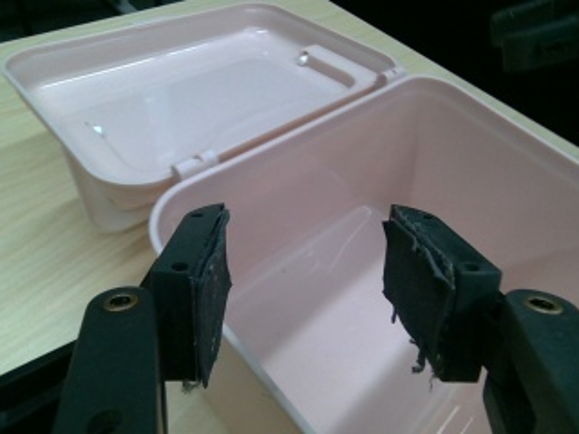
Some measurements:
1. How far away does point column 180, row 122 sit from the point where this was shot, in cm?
24.4cm from the camera.
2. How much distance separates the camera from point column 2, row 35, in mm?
Roughly 1389mm from the viewpoint.
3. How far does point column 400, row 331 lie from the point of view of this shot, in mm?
Around 278mm.
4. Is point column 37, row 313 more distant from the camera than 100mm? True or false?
True
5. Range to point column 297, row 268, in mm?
Estimated at 293mm.
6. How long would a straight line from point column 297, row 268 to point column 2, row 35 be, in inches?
Close to 66.1in.
